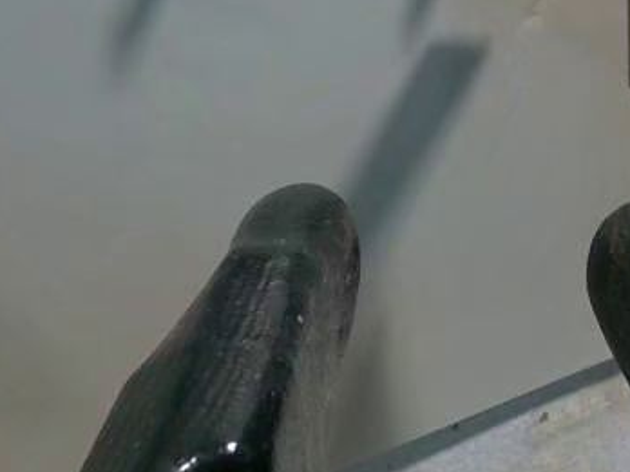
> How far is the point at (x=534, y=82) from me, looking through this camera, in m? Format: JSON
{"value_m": 0.172}
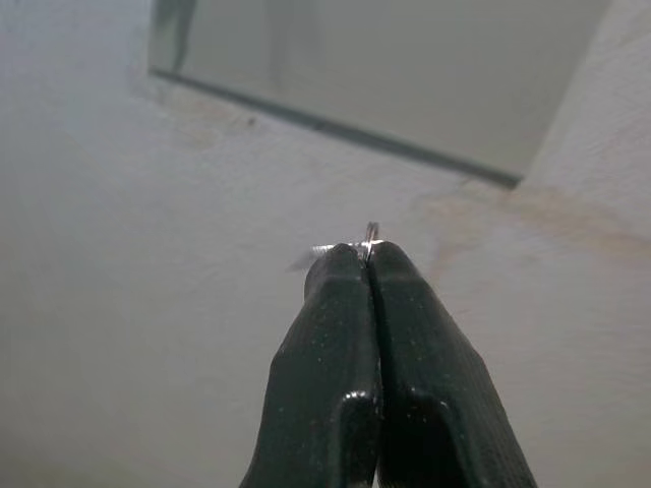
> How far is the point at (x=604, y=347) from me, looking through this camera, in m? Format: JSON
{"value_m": 0.312}
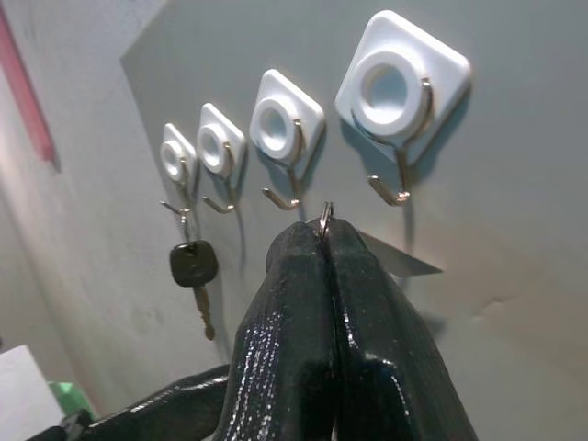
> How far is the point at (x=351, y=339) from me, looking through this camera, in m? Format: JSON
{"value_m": 0.060}
